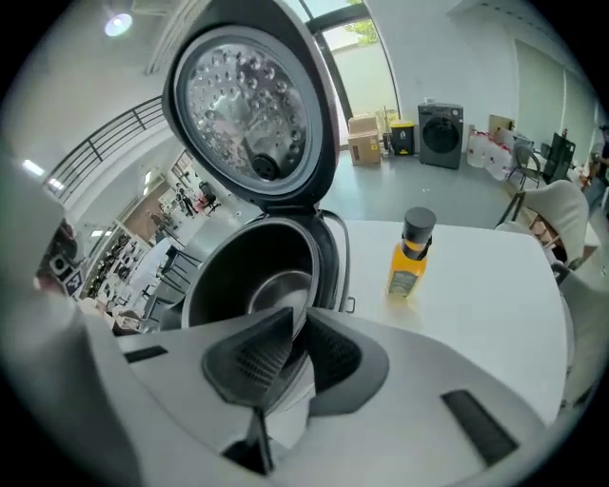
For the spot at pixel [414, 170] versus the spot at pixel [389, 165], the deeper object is the spot at pixel [389, 165].
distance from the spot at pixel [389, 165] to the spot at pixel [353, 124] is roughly 3.2 feet
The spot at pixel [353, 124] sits 6.6 feet from the camera.
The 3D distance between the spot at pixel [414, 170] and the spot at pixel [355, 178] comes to 2.8 feet.
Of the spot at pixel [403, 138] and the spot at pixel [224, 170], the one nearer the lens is the spot at pixel [224, 170].
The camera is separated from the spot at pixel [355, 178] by 6.6 feet.
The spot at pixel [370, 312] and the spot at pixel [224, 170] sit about 1.3 feet from each other.
